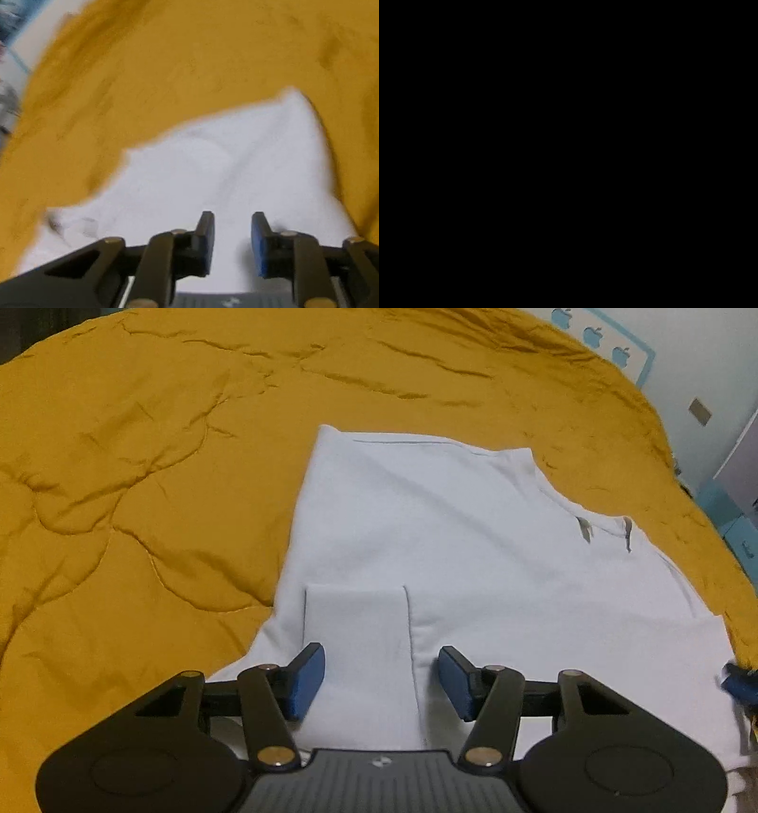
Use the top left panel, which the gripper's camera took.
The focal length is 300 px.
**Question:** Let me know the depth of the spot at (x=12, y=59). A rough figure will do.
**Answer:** About 1.73 meters.

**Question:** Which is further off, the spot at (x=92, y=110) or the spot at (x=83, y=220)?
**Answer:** The spot at (x=92, y=110).

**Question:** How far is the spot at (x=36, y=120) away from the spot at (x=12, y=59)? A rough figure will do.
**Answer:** About 0.84 meters.

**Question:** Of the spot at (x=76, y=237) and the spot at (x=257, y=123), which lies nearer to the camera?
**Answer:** The spot at (x=257, y=123).

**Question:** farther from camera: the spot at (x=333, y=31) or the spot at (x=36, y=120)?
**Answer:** The spot at (x=36, y=120).

